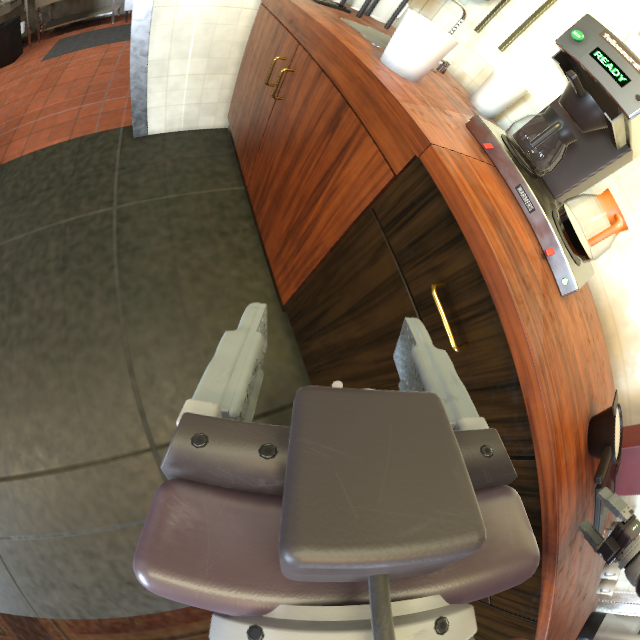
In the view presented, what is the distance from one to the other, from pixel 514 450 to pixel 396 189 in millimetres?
562

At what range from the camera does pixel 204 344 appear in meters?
1.16

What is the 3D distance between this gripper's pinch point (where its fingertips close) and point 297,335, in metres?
1.03

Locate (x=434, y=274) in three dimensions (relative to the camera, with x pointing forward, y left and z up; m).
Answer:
(0.505, -0.217, 0.086)

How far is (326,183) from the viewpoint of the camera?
73.7cm

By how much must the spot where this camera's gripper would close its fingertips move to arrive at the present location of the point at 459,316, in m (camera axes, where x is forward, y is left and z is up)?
(0.317, -0.246, 0.013)

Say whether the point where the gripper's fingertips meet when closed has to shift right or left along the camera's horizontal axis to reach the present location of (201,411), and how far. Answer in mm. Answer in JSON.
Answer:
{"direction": "left", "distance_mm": 45}

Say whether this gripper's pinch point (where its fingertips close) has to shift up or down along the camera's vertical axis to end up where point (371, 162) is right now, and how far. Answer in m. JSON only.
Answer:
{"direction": "up", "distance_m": 0.361}

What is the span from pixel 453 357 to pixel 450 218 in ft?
0.85

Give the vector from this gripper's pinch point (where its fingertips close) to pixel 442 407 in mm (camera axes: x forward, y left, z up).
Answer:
(-105, -17, -11)

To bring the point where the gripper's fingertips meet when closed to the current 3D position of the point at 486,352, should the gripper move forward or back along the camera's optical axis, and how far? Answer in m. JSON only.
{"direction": "forward", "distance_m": 0.278}

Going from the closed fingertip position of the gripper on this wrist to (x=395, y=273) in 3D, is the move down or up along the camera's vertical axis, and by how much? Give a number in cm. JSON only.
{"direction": "up", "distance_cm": 10.8}

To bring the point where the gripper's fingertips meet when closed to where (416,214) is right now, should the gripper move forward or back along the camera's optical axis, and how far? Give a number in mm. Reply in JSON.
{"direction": "forward", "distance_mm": 345}

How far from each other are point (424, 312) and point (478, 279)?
0.489ft

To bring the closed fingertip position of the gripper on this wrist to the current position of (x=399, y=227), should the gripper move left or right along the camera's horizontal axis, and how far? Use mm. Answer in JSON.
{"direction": "right", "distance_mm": 157}

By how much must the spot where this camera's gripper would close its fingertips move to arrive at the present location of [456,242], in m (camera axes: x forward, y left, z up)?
(0.284, -0.229, 0.141)

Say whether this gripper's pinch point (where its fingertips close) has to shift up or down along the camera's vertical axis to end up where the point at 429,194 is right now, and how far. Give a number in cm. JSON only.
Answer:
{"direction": "up", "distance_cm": 23.8}

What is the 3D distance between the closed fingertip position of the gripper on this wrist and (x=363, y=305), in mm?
584

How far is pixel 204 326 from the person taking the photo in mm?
1180

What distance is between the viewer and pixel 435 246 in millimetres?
485
